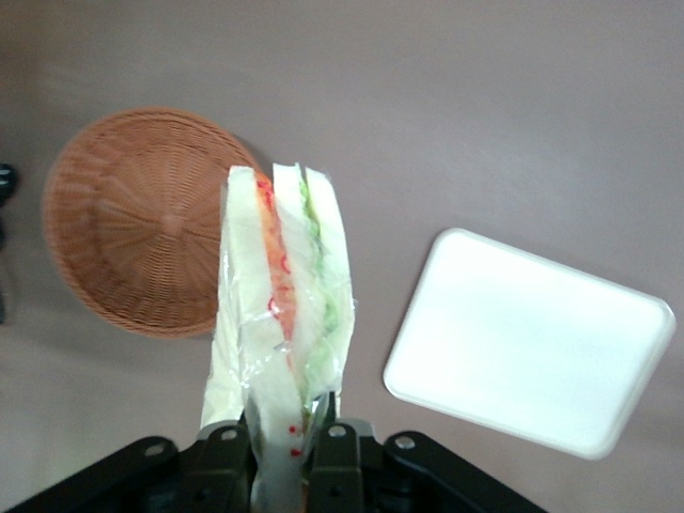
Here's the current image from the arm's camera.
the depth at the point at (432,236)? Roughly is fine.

23 inches

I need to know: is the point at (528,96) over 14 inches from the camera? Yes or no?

yes

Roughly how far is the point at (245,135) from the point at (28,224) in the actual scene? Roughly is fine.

13 inches

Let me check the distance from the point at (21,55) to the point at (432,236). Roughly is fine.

23 inches

